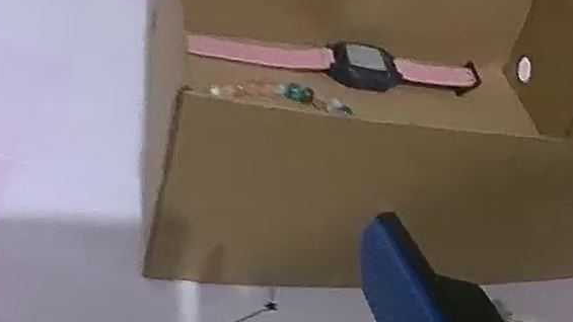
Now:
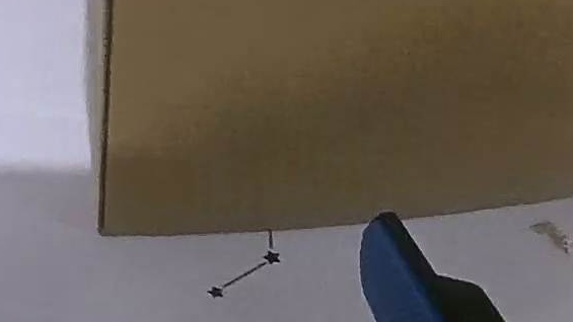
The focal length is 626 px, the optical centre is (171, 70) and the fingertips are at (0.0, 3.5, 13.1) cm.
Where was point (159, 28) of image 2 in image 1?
[218, 146]
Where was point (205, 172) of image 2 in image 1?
[231, 240]
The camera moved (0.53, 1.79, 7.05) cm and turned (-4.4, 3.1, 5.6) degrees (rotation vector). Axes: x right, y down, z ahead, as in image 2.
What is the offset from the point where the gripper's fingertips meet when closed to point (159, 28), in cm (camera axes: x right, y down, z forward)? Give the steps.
Match in image 1: (218, 146)
Lens distortion: small
With the camera's turn undone = (218, 146) rotated by (4.4, -3.1, -5.6) degrees = (189, 94)
Parallax in y = 94 - 28 = 66 px
Pixels from centre = 94 - 70 = 24 px
Depth = (focal length * move down - pixels from centre * move ahead) / parallax = (626 * 1.79 - 24 * 7.05) / 66 = (1120.54 - 169.2) / 66 = 951.34 / 66 = 14.4 cm
Right of the camera = (x - centre x) * depth / focal length = (159 - 171) * 14.4 / 626 = -0.3 cm
Down from the camera = (y - centre y) * depth / focal length = (28 - 70) * 14.4 / 626 = -1.0 cm
From the fingertips = (right, down, depth) - fingertips = (-0.3, -1.0, 14.4) - (0.0, 3.5, 13.1) = (-0.3, -4.5, 1.3) cm
Is that point where the fingertips would close? no
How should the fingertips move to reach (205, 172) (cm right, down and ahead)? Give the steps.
Match in image 1: (231, 240)
Lens distortion: too large to triangulate
Depth by eye ≈ 19.2 cm
Right of the camera = (x - centre x) * depth / focal length = (205 - 171) * 19.2 / 626 = 1.0 cm
Down from the camera = (y - centre y) * depth / focal length = (172 - 70) * 19.2 / 626 = 3.1 cm
From the fingertips = (right, down, depth) - fingertips = (1.0, 3.1, 19.2) - (0.0, 3.5, 13.1) = (1.0, -0.4, 6.1) cm
Is that point where the fingertips would close? no
